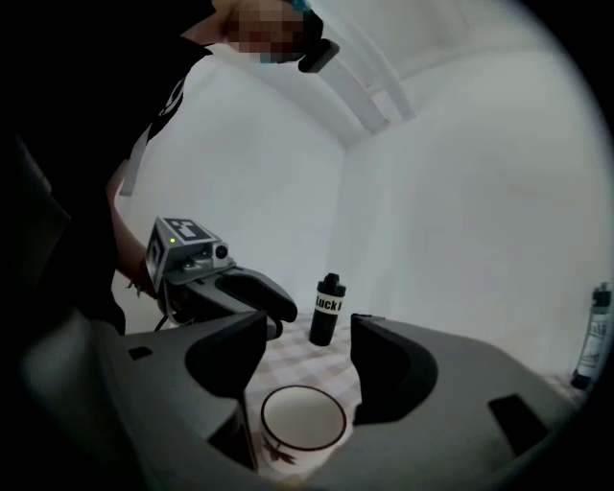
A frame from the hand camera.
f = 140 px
[request] Along the viewing direction, how far away is the shaker bottle @ (326,308)?
[reply] 38.0 cm.
[request] Estimate the camera's range to point (261,114).
[reply] 57.6 cm.
